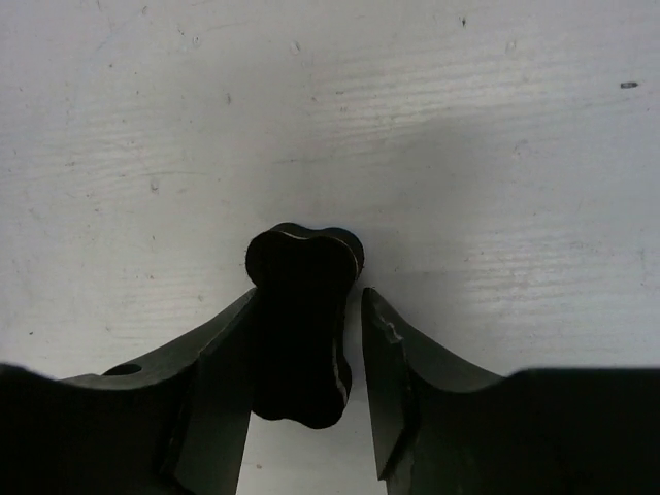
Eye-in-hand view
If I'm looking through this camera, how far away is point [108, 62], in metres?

0.154 m.

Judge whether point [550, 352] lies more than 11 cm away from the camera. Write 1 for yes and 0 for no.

1

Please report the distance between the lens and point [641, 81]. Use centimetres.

11.7 cm.

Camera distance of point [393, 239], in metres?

0.145 m.

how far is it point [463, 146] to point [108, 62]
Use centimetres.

13.6 cm.

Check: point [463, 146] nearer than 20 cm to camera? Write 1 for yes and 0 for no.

1

